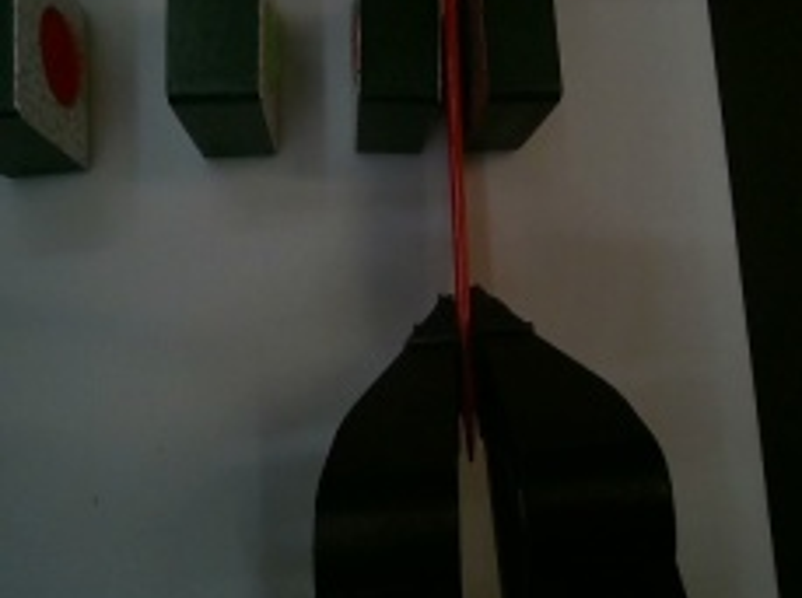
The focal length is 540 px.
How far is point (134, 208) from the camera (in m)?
0.143
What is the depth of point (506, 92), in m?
0.127
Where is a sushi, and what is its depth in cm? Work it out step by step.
Location: (222, 40)
Edge pixels: (166, 34), (260, 34)
Apparent size = 260 - 166 = 94 px
Real size ≈ 2.0 cm
Distance = focal length · real size / apparent size = 540 · 2.0 / 94 = 11.5 cm
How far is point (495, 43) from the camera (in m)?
0.127
